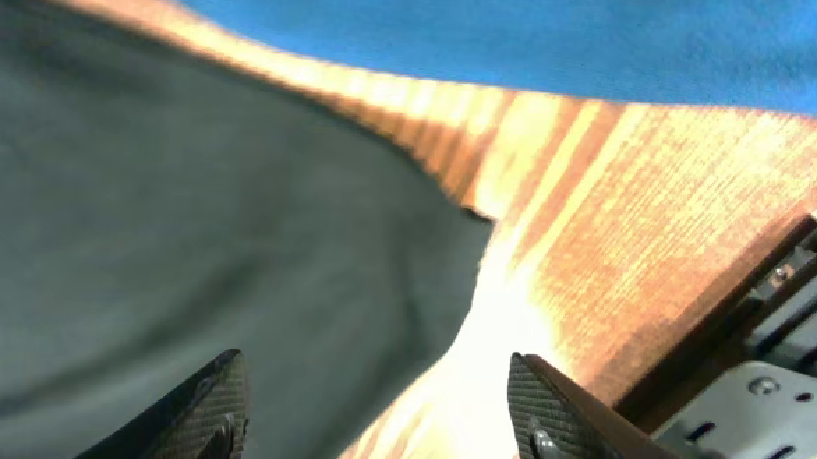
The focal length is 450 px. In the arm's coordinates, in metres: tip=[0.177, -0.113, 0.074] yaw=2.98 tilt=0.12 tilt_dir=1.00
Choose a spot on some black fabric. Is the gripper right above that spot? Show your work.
Black fabric: at (188, 221)
Where the gripper would land: (399, 179)
Gap right in the picture ≈ -0.088 m
Gap up in the picture ≈ -0.021 m
Picture right, in the arm's axes = (cos(yaw), sin(yaw)) = (cos(2.98), sin(2.98)) = (-0.987, 0.161)
Picture up, in the arm's axes = (-sin(yaw), cos(yaw)) = (-0.161, -0.987)
Move = gap right × picture right + gap up × picture up = -0.088 × (-0.987, 0.161) + (-0.021) × (-0.161, -0.987) = (0.090, 0.007) m
Goal = tip + move = (0.177, -0.113) + (0.090, 0.007) = (0.267, -0.106) m
Length of the move = √(0.090² + 0.007²) = 0.090 m
Lined up (within 0.02 m)? 0.090 ≥ 0.02, so no
